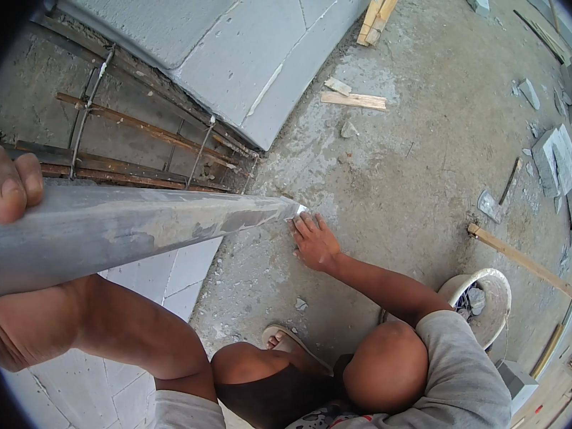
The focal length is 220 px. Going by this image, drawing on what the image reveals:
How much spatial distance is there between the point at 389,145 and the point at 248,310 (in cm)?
63.1

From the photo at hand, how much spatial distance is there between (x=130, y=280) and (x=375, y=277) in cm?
45.2

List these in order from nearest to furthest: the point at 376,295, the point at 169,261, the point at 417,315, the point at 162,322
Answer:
1. the point at 162,322
2. the point at 417,315
3. the point at 376,295
4. the point at 169,261

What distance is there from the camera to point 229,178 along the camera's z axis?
0.631m

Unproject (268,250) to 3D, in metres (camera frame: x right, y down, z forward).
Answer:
(-0.051, 0.101, 0.608)

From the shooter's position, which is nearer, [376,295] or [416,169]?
[376,295]

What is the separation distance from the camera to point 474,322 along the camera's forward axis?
40.0 centimetres

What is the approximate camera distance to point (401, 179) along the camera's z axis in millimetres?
518

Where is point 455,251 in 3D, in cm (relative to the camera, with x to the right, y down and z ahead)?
(48.1, 10.5, 48.1)

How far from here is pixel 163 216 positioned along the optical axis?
123mm

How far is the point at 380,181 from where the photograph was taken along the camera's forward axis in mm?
529

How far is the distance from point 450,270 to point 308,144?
553 mm

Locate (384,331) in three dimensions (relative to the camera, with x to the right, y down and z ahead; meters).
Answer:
(0.127, 0.154, 0.238)

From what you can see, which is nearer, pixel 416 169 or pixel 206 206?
pixel 206 206

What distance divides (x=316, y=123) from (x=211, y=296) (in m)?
0.620

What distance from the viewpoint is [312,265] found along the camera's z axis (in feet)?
1.644

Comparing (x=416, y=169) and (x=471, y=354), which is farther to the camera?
(x=416, y=169)

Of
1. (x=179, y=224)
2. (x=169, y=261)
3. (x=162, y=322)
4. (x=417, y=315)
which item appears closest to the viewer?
(x=179, y=224)

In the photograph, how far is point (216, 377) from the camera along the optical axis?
241mm

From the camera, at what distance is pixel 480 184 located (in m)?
0.449

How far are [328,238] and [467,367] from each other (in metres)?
0.402

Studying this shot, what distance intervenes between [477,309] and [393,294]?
15.28 inches

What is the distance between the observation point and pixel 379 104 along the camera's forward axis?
0.519 m
